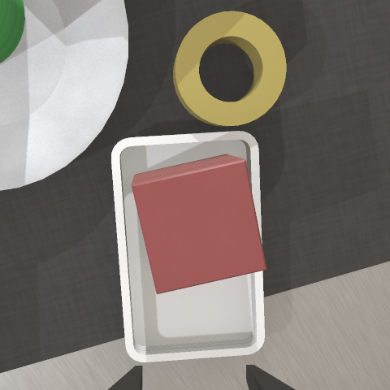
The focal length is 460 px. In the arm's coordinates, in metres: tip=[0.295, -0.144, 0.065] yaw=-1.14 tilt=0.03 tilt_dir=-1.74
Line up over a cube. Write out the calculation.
Cube: at (198, 222)
Where the gripper would land: (173, 263)
Error right in the image ≈ 0.009 m
Error up in the image ≈ 0.033 m
Image right, in the arm's axes = (cos(yaw), sin(yaw)) = (cos(-1.14), sin(-1.14)) = (0.418, -0.909)
Image up, in the arm's axes = (-sin(yaw), cos(yaw)) = (0.909, 0.418)
Move = error right × image right + error up × image up = 0.009 × (0.418, -0.909) + 0.033 × (0.909, 0.418) = (0.034, 0.006) m
Target = tip + move = (0.295, -0.144) + (0.034, 0.006) = (0.329, -0.138) m
Distance to move = √(0.034² + 0.006²) = 0.035 m
Lined up before the move (within 0.02 m)? 0.035 ≥ 0.02, so no
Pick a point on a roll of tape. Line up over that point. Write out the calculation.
Roll of tape: at (259, 54)
Where the gripper would land: (173, 263)
Error right in the image ≈ 0.043 m
Error up in the image ≈ 0.111 m
Image right, in the arm's axes = (cos(yaw), sin(yaw)) = (cos(-1.14), sin(-1.14)) = (0.418, -0.909)
Image up, in the arm's axes = (-sin(yaw), cos(yaw)) = (0.909, 0.418)
Move = error right × image right + error up × image up = 0.043 × (0.418, -0.909) + 0.111 × (0.909, 0.418) = (0.119, 0.007) m
Target = tip + move = (0.295, -0.144) + (0.119, 0.007) = (0.414, -0.137) m
Distance to move = √(0.119² + 0.007²) = 0.119 m
Lined up before the move (within 0.02 m)? 0.119 ≥ 0.02, so no
